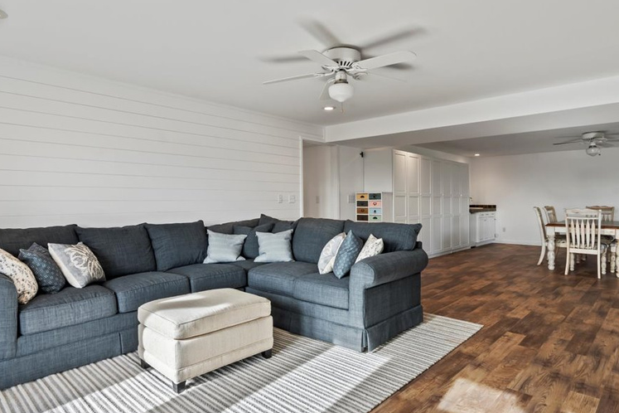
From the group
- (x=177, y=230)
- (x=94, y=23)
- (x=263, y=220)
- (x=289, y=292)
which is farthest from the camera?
(x=263, y=220)

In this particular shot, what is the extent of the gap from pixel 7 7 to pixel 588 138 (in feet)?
24.8

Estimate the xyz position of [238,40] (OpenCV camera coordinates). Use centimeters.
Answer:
(-52, -121, 287)

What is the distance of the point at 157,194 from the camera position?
14.0 feet

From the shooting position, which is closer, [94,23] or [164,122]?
[94,23]

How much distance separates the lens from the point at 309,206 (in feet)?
21.9

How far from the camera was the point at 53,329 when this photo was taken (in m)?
2.58

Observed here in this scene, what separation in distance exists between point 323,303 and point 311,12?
2094mm

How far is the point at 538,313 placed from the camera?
3.81m

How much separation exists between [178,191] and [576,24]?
12.7 ft

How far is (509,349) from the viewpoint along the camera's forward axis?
115 inches

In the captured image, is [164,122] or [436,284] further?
[436,284]

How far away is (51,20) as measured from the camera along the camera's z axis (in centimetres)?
258

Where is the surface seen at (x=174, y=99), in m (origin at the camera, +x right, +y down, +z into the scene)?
(-1.50, -1.18, 4.39)

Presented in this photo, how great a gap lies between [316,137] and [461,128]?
7.01 feet

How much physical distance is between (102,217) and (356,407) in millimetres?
3019

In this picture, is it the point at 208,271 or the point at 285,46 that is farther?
the point at 208,271

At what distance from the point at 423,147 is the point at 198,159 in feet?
15.7

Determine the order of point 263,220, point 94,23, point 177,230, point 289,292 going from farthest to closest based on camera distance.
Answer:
1. point 263,220
2. point 177,230
3. point 289,292
4. point 94,23

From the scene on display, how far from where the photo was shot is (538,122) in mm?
4555

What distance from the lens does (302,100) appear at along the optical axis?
15.0 feet

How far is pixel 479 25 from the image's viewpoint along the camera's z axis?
2621mm

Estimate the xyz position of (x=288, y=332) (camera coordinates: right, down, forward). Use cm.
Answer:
(-18, 108, 336)
